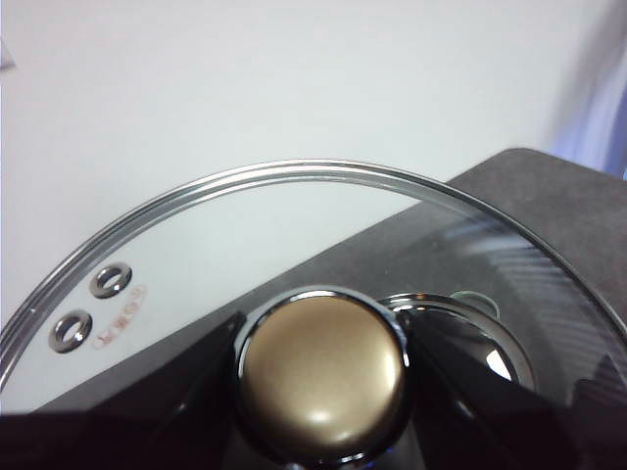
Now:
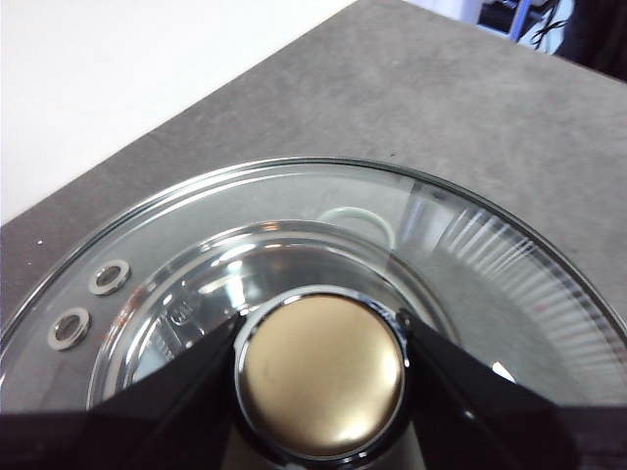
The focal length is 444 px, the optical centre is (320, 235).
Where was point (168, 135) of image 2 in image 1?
[353, 241]
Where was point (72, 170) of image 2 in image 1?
[295, 258]
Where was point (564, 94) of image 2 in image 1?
out of view
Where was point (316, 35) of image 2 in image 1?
[465, 177]
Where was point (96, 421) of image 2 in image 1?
on the gripper
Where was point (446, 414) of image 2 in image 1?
on the gripper
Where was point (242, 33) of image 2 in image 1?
hidden
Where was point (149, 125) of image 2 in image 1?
[342, 234]
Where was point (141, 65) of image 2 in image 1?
[345, 197]
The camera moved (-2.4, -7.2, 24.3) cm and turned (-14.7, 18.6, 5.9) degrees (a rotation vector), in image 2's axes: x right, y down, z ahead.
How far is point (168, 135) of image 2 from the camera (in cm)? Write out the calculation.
Same point in image 1: (353, 241)
Lens distortion: small
With the camera's turn undone = (353, 241) rotated by (14.7, -18.6, -5.9) degrees = (199, 127)
Parallax in x = 199 - 168 = 31 px
Pixels from centre = 199 - 320 = -121 px
Depth = (focal length * move right - pixels from centre * move ahead) / parallax = (444 * (-2.4) - (-121) * 24.3) / 31 = (-1065.6 - (-2940.3)) / 31 = 1874.7 / 31 = 60.5 cm
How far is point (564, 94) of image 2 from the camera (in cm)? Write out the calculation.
Same point in image 1: out of view, so can't triangulate
Estimated depth: about 67.9 cm
